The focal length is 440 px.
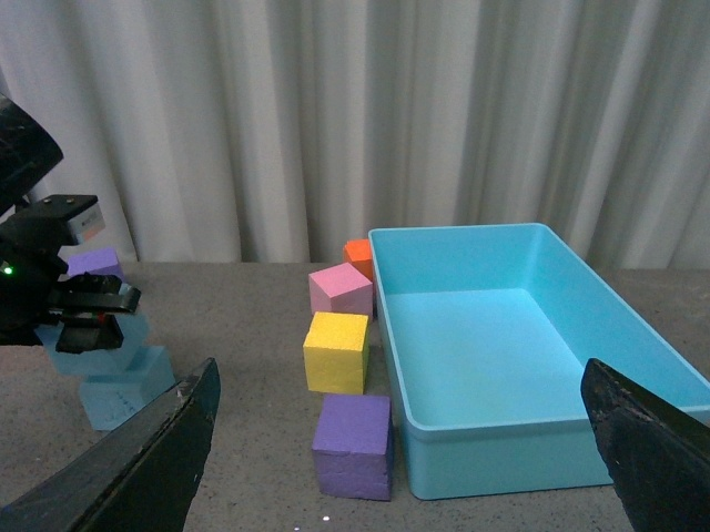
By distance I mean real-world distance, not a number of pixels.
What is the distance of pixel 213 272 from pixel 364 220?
0.251 metres

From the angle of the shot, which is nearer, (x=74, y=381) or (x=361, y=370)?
(x=361, y=370)

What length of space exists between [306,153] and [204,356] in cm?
33.1

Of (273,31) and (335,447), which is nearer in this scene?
(335,447)

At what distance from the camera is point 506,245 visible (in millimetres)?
609

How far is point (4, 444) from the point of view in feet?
1.364

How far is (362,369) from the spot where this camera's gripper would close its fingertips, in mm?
353

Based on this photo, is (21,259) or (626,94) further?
(626,94)

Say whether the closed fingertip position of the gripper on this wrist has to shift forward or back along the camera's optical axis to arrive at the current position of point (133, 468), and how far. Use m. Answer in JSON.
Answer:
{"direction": "back", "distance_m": 0.031}

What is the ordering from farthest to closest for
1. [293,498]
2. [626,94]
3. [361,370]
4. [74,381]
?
1. [626,94]
2. [74,381]
3. [361,370]
4. [293,498]

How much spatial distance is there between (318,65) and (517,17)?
10.82 inches

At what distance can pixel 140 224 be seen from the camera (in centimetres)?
70.9

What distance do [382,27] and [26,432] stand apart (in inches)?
24.35

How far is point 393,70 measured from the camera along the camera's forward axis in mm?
625

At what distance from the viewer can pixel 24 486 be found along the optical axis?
37.8cm

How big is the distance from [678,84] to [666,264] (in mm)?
277

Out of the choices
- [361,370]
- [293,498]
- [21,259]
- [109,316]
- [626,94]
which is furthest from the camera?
[626,94]

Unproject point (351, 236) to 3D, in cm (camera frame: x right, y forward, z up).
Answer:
(-0.7, 72.6, 5.7)

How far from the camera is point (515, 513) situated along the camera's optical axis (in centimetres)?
35.3

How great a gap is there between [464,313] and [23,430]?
1.668ft

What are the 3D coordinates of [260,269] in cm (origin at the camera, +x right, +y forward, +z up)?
(-15.1, 70.3, 0.3)

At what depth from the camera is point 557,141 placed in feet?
2.097

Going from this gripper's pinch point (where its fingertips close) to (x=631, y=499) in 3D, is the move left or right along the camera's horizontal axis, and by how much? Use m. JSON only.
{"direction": "right", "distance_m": 0.045}

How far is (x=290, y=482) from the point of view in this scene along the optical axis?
37.8 cm

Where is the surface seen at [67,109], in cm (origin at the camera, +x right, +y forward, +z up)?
(-39.0, 59.1, 22.0)

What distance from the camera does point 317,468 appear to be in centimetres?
35.0

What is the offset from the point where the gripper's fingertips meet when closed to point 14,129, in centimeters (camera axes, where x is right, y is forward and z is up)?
(-20.6, 15.5, 10.6)
